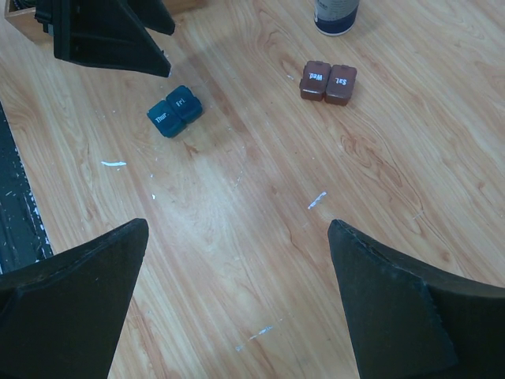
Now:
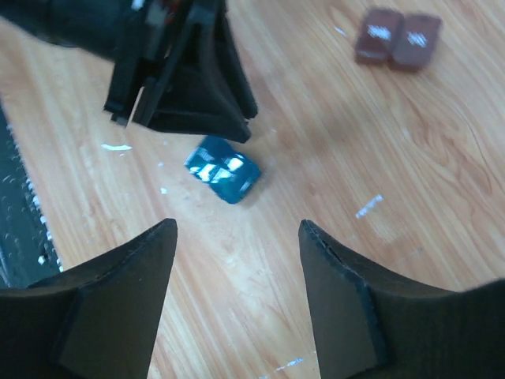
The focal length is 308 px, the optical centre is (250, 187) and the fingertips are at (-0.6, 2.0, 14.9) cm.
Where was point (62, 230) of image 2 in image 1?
[60, 234]
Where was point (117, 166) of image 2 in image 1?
[114, 178]
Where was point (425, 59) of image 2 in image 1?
[348, 94]
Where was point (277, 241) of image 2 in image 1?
[248, 231]
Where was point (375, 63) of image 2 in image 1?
[316, 98]
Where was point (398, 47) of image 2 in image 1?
[329, 85]
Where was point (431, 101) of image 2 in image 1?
[355, 124]
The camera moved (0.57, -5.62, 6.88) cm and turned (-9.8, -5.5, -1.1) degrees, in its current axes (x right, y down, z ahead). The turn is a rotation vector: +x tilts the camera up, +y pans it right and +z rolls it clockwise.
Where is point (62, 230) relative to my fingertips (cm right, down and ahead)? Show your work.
Match in image 1: (60, 234)
Lens distortion: small
Corrected for the turn = (60, 234) rotated by (9.8, 5.5, 1.1) degrees = (100, 177)
Parallax in y = 177 - 230 = -53 px
Pixels from centre = 177 - 187 = -10 px
Depth = (focal length · move down - pixels from centre · move ahead) / parallax = (308 · (-5.62) - (-10) · 6.88) / (-53) = (-1730.96 - (-68.8)) / (-53) = -1662.16 / (-53) = 31.4 cm
Right of the camera ≈ -19.4 cm
Down from the camera ≈ 4.4 cm
From the fingertips = (right, down, depth) - fingertips = (-19.4, 4.4, 31.4) - (-0.6, 2.0, 14.9) = (-18.8, 2.4, 16.5) cm
Between the fingers? no
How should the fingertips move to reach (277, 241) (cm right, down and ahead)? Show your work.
Match in image 1: (248, 231)
Lens distortion: small
Corrected for the turn = (248, 231) rotated by (9.8, 5.5, 1.1) degrees = (277, 178)
Parallax in y = 178 - 241 = -63 px
Pixels from centre = 178 - 187 = -9 px
Depth = (focal length · move down - pixels from centre · move ahead) / parallax = (308 · (-5.62) - (-9) · 6.88) / (-63) = (-1730.96 - (-61.92)) / (-63) = -1669.04 / (-63) = 26.5 cm
Right of the camera = (x - centre x) · depth / focal length = (277 - 250) · 26.5 / 308 = 2.3 cm
Down from the camera = (y - centre y) · depth / focal length = (241 - 187) · 26.5 / 308 = 4.6 cm
From the fingertips = (right, down, depth) - fingertips = (2.3, 4.6, 26.5) - (-0.6, 2.0, 14.9) = (2.9, 2.6, 11.6) cm
Between the fingers? no
